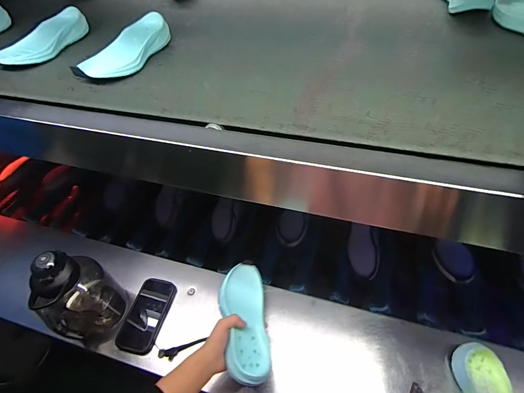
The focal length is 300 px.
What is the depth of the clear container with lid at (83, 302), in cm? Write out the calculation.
Edges: (28, 300), (127, 300)
Real span ≈ 20.0 cm
Span in pixels = 127 − 28 = 99 px
Distance = focal length × real span ÷ span in pixels = 300 × 20.0 ÷ 99 = 60.6 cm
